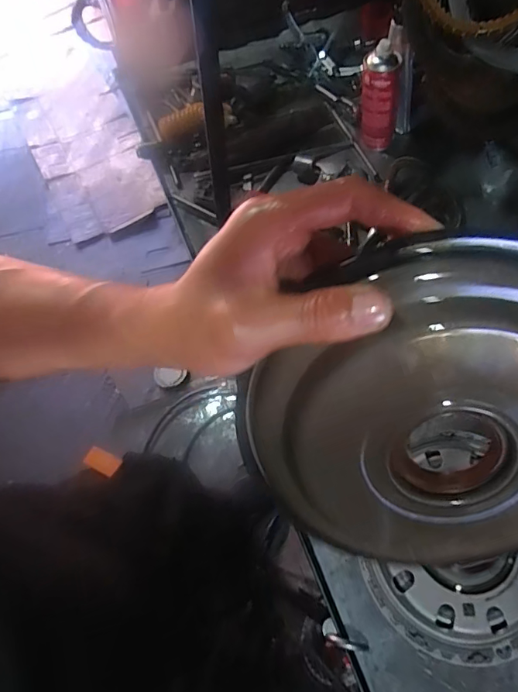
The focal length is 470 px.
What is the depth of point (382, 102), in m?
0.792
